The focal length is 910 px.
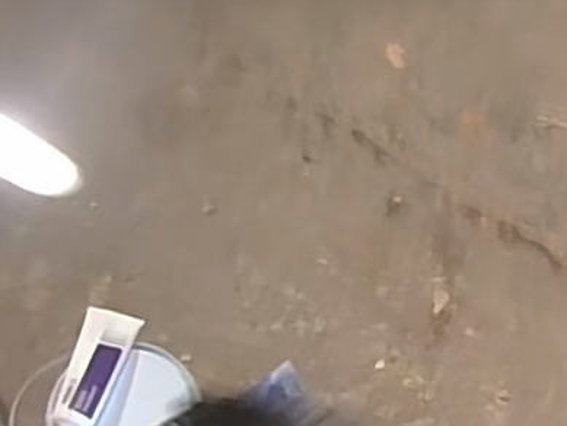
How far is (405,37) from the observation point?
1.24 meters

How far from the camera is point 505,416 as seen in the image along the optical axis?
963mm

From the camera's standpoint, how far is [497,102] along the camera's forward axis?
3.924 feet

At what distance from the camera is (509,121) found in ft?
3.89

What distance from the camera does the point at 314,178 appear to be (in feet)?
3.64

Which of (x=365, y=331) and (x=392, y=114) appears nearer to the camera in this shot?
(x=365, y=331)

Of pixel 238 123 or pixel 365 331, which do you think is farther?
pixel 238 123

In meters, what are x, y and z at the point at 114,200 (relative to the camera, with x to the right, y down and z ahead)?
(-0.199, -0.013, 1.061)

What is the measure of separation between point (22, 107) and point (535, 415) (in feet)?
2.33

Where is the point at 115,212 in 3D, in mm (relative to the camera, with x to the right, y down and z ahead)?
(-196, 0, 1052)

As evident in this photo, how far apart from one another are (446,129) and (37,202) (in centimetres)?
51.6

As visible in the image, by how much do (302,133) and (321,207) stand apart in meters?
0.11

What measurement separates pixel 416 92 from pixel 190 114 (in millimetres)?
292

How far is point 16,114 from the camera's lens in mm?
1126

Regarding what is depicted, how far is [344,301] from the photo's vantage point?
1.04m

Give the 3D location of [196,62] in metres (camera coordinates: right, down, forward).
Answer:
(-0.116, -0.195, 1.205)

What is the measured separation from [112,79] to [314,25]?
0.28 meters

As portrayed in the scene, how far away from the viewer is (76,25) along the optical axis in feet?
4.00

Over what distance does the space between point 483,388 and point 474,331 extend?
0.07m

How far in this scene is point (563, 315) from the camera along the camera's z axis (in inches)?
40.83
